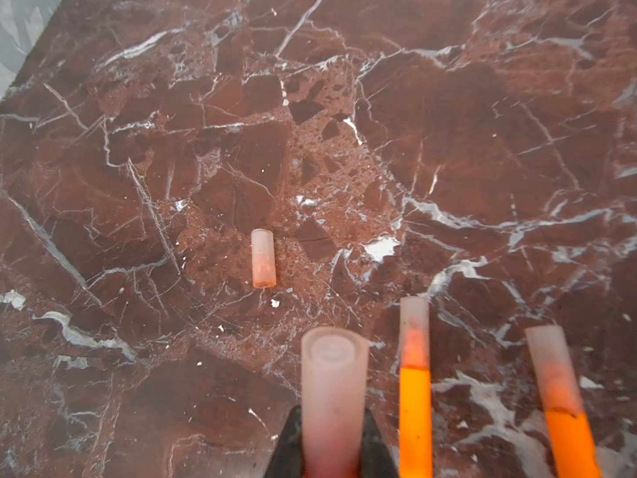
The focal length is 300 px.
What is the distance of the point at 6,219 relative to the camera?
1.078ft

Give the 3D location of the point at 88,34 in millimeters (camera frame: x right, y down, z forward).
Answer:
(-305, -254, 413)

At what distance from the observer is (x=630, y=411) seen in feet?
0.42

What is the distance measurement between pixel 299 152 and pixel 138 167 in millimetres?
164

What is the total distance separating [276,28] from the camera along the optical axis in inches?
11.63

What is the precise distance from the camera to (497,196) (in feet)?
0.59

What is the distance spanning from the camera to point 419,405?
0.469 ft

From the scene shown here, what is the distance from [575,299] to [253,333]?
0.18m

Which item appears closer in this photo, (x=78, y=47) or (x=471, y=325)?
(x=471, y=325)

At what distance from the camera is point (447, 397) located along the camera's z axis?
0.498 ft

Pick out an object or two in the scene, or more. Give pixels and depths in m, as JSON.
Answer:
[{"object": "capped pink pen", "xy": [334, 409], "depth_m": 0.062}]

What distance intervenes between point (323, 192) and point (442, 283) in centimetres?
10.0

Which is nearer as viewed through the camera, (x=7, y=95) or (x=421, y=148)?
(x=421, y=148)

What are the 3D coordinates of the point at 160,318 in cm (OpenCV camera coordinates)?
(-11.9, 5.6, 22.5)

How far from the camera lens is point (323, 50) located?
266 mm

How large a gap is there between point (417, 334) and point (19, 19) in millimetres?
704

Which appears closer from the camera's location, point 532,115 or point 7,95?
point 532,115

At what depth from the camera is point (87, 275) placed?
263 mm
